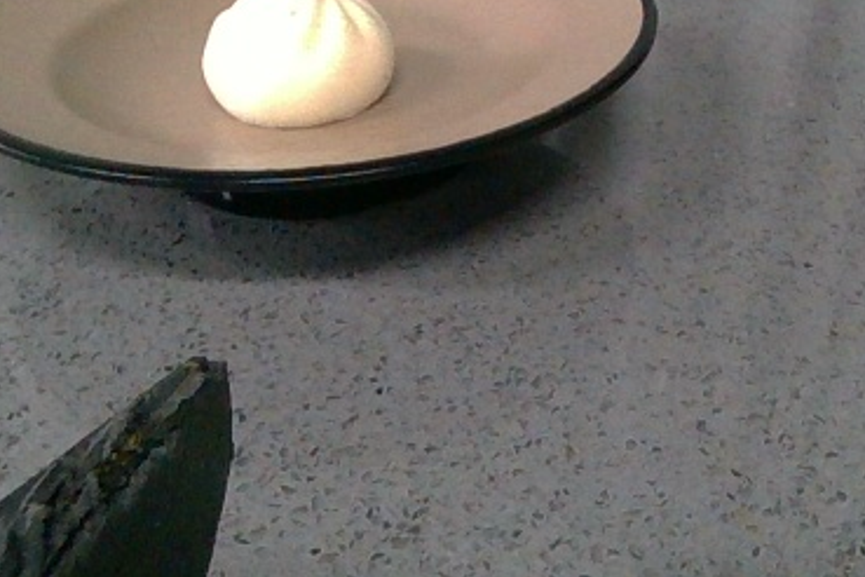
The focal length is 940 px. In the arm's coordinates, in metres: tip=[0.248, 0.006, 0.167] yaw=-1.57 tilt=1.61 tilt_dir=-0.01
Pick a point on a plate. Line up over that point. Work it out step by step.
Plate: pixel (521, 24)
Going straight down, the gripper lands: below the image
Error right in the image: about -0.006 m
Error up in the image: about 0.249 m
Image right, in the arm's axes = (cos(yaw), sin(yaw)) = (cos(-1.57), sin(-1.57)) = (0.001, -1.000)
Image up, in the arm's axes = (-sin(yaw), cos(yaw)) = (1.000, 0.001)
Move = error right * image right + error up * image up = -0.006 * (0.001, -1.000) + 0.249 * (1.000, 0.001) = (0.249, 0.006) m
New position = tip + move = (0.248, 0.006) + (0.249, 0.006) = (0.497, 0.012) m
Distance to move = sqrt(0.249^2 + 0.006^2) = 0.249 m
Lined up already (within 0.02 m)? 0.249 >= 0.02, so no
